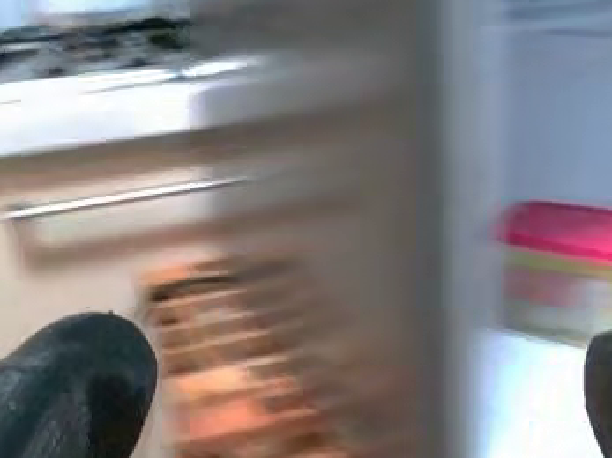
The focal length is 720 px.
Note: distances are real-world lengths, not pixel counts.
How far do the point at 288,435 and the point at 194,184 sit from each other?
0.948ft

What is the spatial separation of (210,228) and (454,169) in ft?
1.48

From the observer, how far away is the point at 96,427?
79 millimetres

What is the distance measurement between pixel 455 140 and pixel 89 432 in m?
0.19

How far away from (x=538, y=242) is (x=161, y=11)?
2.273 ft

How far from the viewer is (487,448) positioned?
33.8 cm

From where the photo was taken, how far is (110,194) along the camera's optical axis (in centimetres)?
64.6

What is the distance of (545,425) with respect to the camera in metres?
0.35

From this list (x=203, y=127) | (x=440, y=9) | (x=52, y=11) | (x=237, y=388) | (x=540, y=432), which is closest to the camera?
(x=440, y=9)

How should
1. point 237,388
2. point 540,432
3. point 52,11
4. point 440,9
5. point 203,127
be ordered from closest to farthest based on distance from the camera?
1. point 440,9
2. point 540,432
3. point 237,388
4. point 203,127
5. point 52,11

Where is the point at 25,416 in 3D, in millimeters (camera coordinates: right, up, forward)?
(-27, -18, 67)

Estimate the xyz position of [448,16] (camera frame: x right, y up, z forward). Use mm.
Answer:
(45, 67, 231)

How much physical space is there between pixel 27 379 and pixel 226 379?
424 mm

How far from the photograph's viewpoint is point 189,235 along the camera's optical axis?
2.220ft

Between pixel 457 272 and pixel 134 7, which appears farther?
pixel 134 7

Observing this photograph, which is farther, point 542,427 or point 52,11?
point 52,11

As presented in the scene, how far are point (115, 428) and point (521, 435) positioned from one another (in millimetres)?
299

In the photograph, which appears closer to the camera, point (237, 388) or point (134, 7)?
point (237, 388)

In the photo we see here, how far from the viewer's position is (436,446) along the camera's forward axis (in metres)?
0.29

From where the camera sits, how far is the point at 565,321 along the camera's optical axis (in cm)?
39.8

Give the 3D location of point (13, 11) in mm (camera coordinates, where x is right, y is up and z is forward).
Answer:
(-407, 301, 1016)

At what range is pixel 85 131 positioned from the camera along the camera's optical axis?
2.029 feet

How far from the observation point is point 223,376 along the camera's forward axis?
491 millimetres
